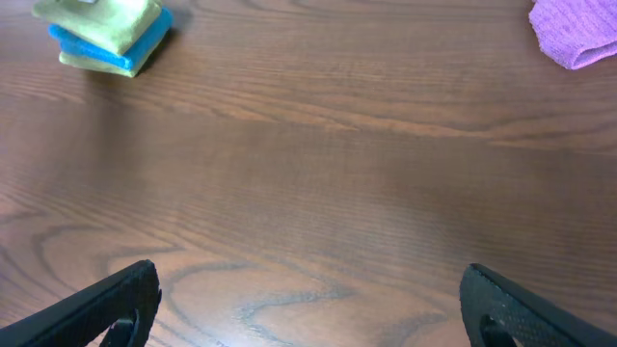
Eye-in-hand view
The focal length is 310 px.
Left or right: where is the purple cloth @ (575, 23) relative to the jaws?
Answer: right
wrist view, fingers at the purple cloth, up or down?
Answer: up
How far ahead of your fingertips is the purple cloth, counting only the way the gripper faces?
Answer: about 0.311 metres
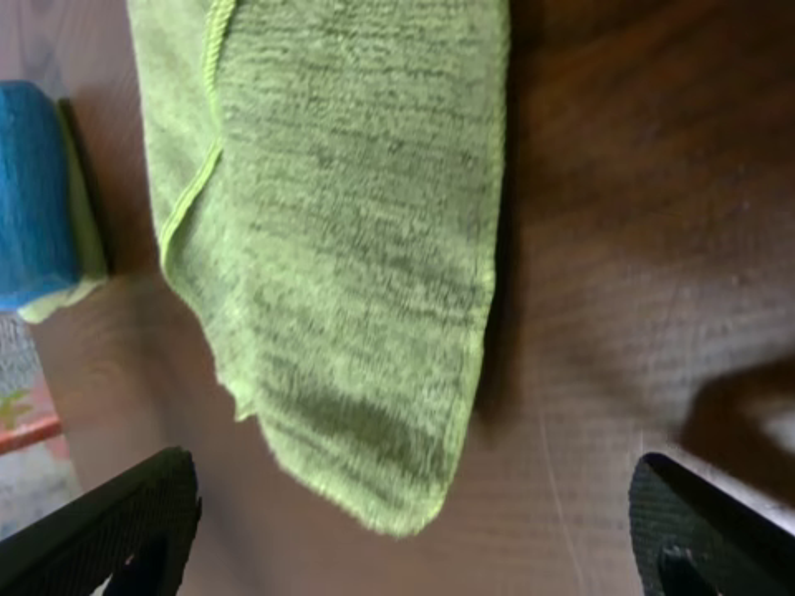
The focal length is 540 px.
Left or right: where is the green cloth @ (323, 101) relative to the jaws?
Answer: left
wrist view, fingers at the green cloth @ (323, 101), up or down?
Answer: up
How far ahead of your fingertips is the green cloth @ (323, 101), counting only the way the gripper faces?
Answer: about 0.070 metres
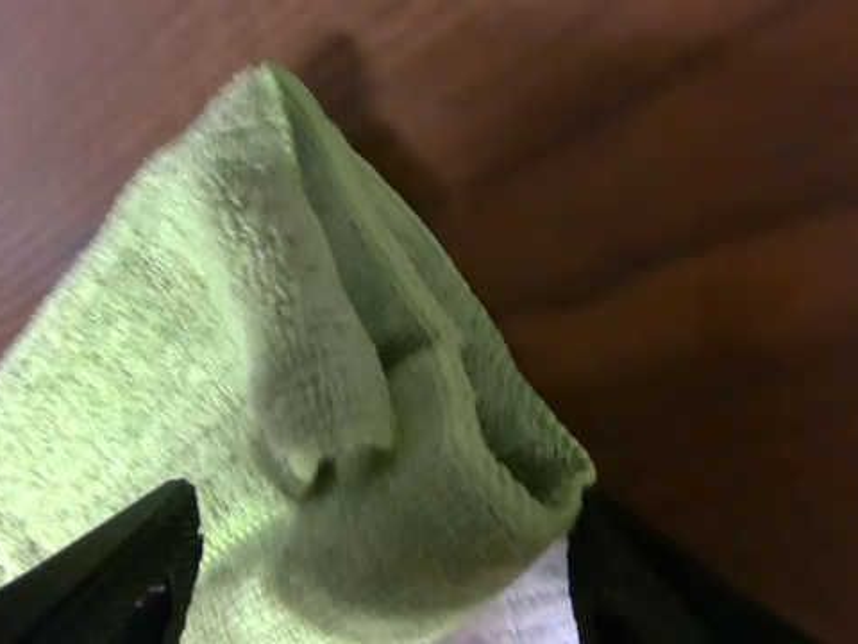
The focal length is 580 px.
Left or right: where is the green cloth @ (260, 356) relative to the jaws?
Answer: left
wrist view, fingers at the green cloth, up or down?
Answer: up
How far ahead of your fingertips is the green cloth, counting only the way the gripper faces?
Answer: about 0.019 metres
